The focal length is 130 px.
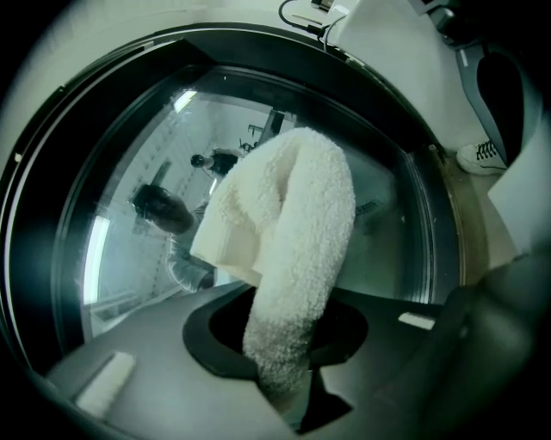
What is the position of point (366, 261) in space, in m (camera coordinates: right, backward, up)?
(0.463, -0.568, -0.224)

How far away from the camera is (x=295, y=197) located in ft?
0.229

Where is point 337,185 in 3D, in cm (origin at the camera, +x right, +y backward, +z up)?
(3.6, -7.0, 1.9)

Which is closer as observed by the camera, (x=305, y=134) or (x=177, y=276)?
(x=305, y=134)

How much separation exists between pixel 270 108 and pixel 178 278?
2.425ft

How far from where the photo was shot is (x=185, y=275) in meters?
0.474

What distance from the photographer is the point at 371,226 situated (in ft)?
1.921

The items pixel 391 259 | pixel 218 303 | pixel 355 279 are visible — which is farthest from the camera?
pixel 355 279

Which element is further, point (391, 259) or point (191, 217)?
point (191, 217)

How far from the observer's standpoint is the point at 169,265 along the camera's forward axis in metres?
0.481

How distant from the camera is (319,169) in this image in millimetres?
71

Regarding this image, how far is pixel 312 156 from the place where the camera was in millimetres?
74

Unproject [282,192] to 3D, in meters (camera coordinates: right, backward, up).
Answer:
(0.004, -0.079, 0.015)

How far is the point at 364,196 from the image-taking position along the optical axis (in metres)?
0.598

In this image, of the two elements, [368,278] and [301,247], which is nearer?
[301,247]

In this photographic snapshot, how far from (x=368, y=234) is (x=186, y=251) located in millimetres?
919

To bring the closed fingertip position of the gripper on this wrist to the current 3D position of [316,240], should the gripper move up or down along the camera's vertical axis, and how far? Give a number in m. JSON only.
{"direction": "up", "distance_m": 0.042}

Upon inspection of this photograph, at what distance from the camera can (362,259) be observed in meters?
0.594

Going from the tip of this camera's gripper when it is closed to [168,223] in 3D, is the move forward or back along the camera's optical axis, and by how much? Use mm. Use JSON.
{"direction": "forward", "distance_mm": 395}

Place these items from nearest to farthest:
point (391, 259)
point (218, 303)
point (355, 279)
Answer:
point (218, 303) < point (391, 259) < point (355, 279)

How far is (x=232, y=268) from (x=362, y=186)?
70.4 centimetres

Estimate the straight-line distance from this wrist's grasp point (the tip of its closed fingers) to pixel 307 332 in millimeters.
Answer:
55

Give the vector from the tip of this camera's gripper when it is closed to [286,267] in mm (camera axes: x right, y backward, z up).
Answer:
(-3, 48, 29)

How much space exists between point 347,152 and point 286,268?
0.528 m

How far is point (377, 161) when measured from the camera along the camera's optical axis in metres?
0.417

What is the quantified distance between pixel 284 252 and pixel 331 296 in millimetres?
40

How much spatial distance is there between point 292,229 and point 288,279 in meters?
0.026
